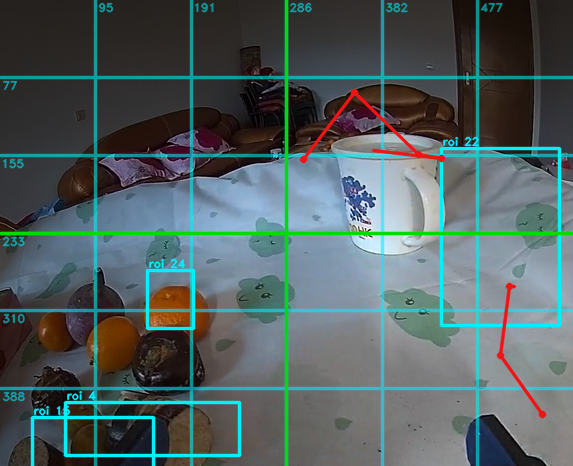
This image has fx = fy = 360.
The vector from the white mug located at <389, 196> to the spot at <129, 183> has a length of 2.3 meters.
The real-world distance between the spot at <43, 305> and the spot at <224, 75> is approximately 4.2 meters.
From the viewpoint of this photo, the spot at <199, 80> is 3.7 meters away.
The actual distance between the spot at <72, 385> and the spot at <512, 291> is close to 0.3 meters.
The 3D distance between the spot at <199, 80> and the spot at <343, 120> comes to 1.6 meters.
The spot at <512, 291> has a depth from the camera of 0.2 meters.
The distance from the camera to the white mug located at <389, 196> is 0.3 meters.
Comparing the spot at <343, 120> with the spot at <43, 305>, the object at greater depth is the spot at <343, 120>.
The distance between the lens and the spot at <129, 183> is 2.2 meters.
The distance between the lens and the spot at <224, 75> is 4.1 meters.
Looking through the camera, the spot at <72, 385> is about 0.2 meters away.
